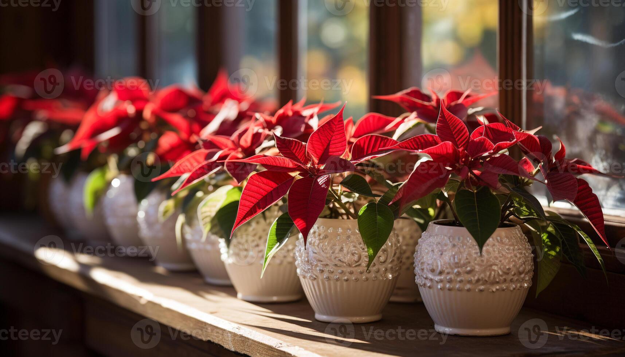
What is the direct line distance between the white lace-patterned pot @ (473, 278) and the green leaf @ (546, 254)? A rough figure will do. Answer: 11 cm
What is the direct line distance between the point at (547, 25) and the potted poinsettia plant @ (490, 220)? A rough figure will do. Answer: 40 cm
What is the direct line distance between the point at (559, 294) and the point at (622, 80)? A rough figure will do. Answer: 30 cm
